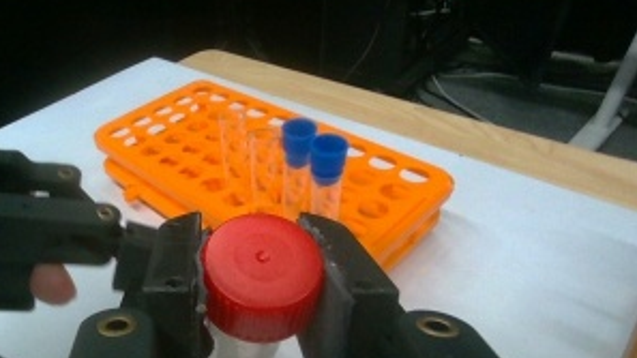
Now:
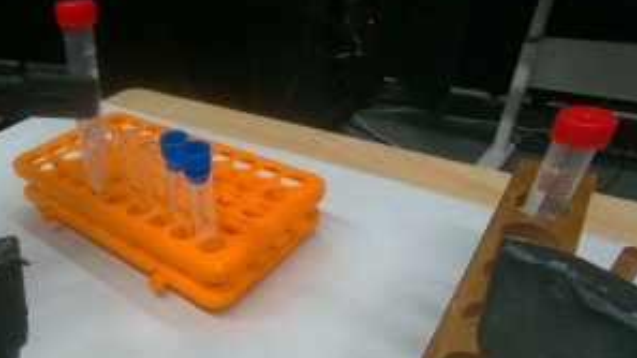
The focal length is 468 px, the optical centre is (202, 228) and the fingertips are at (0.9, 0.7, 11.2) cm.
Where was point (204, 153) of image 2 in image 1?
[341, 151]
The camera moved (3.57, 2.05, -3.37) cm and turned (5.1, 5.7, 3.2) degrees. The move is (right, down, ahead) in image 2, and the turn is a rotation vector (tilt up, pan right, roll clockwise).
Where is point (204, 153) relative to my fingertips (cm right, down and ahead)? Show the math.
Match in image 1: (341, 151)
Lens distortion: small
Corrected for the turn = (341, 151) rotated by (-5.1, -5.7, -3.2) degrees = (287, 189)
Shift in x = 287 - 204 = 83 px
Pixels from centre = 287 - 202 = 85 px
Depth = (focal length * move right - pixels from centre * move ahead) / shift = (468 * 3.57 - 85 * (-3.37)) / 83 = (1670.76 - (-286.45)) / 83 = 1957.21 / 83 = 23.6 cm
Right of the camera = (x - centre x) * depth / focal length = (204 - 202) * 23.6 / 468 = 0.1 cm
Down from the camera = (y - centre y) * depth / focal length = (153 - 228) * 23.6 / 468 = -3.8 cm
From the fingertips = (right, down, depth) - fingertips = (0.1, -3.8, 23.6) - (0.9, 0.7, 11.2) = (-0.8, -4.5, 12.4) cm
Is that point where the fingertips would close? no
